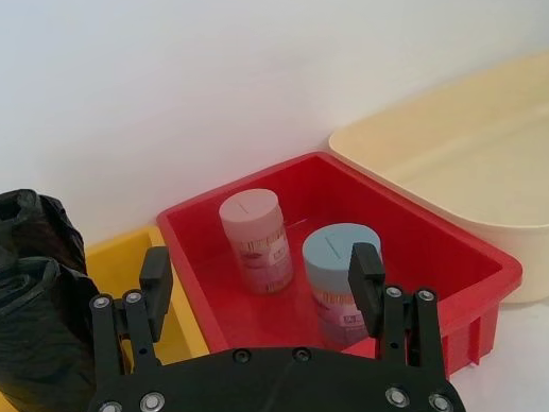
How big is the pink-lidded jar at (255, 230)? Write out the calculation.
True span ≈ 9.6 cm
Opposite edges: (244, 191), (274, 291)
Span in pixels = √((274 − 244)² + (291 − 191)²) = 104 px
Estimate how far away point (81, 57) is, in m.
0.33
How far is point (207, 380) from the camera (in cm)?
11.0
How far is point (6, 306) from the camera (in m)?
0.16
